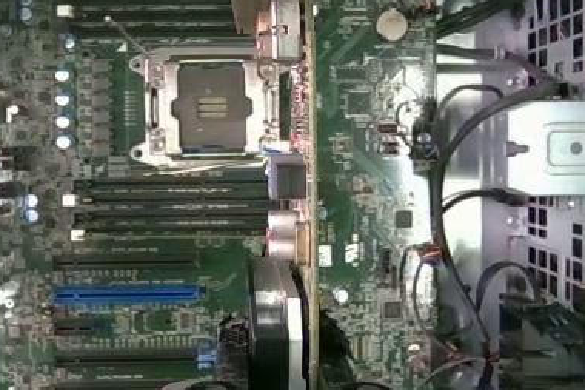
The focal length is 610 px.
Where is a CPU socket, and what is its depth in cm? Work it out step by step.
Pixel: (211, 99)
Opposite edges: (146, 108), (278, 106)
Size in the image = √((278 - 146)² + (108 - 106)²) = 132 px
Physical size ≈ 8.3 cm
Depth = focal length × physical size / size in the image = 610 × 8.3 / 132 = 38.4 cm
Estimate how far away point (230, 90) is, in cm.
38.0
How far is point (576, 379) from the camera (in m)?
0.317
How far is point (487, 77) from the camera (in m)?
0.403
